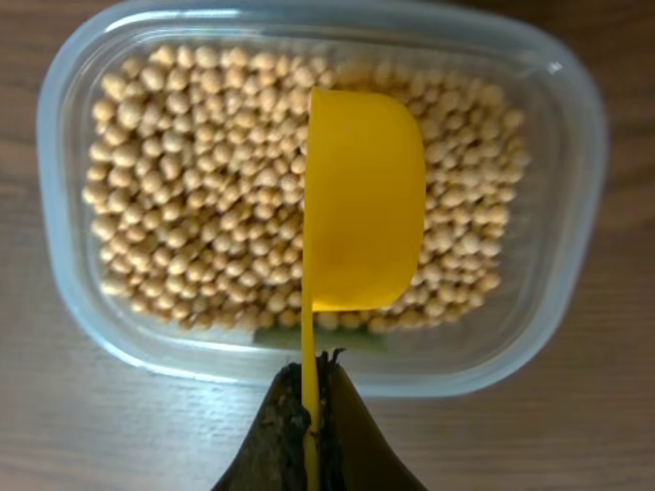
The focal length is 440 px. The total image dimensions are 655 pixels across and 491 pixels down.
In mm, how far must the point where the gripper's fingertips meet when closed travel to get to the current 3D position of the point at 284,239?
69

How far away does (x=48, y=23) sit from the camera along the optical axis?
17.4cm

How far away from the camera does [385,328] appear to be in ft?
0.538

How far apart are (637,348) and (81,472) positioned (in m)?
0.315

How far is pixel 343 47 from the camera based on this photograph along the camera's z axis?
0.130 m

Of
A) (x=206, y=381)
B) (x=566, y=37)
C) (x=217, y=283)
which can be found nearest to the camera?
(x=217, y=283)

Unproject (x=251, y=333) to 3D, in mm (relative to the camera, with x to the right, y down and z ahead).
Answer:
(-27, 31, 157)

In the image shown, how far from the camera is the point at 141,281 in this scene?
5.69 inches

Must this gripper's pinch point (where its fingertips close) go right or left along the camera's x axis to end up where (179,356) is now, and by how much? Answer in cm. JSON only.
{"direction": "left", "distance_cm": 4.3}

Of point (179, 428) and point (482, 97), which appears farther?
point (179, 428)

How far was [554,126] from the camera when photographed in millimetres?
130

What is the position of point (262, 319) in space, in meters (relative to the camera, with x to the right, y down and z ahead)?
(-0.024, 0.027, 0.159)

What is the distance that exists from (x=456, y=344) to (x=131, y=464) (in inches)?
8.23

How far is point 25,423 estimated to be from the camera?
0.794ft

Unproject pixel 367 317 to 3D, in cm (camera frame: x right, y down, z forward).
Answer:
(1.5, 2.6, 16.5)

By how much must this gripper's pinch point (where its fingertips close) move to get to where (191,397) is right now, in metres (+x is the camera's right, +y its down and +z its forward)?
(-0.067, 0.049, 0.143)

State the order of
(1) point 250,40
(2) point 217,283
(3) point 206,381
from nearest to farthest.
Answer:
(1) point 250,40 → (2) point 217,283 → (3) point 206,381

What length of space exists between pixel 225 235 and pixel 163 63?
0.188 ft

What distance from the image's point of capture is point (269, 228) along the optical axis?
151mm

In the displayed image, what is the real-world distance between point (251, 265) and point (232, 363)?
0.034 m

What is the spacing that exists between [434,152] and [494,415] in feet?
0.534

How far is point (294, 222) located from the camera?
0.151 m

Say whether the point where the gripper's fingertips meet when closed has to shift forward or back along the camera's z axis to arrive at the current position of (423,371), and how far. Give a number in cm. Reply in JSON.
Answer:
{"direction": "forward", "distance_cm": 5.6}

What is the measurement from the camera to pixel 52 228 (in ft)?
0.417

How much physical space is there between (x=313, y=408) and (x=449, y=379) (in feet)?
0.279

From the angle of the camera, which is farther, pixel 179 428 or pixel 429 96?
pixel 179 428

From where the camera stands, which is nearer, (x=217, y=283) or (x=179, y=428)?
(x=217, y=283)
